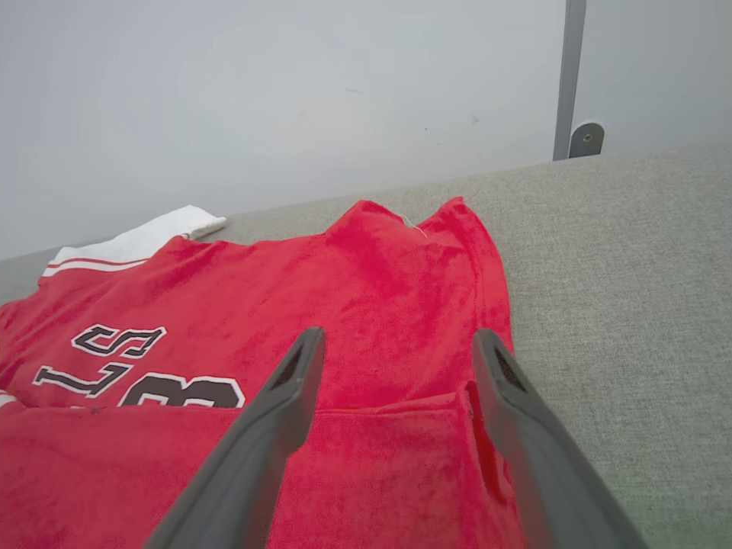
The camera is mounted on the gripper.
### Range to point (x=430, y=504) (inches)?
5.9 inches

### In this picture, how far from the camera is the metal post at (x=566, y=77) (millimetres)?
439 millimetres

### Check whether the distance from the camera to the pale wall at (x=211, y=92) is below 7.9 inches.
no

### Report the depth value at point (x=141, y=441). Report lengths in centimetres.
20.6 centimetres

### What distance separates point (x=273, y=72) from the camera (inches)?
18.3 inches

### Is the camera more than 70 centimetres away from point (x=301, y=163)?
no

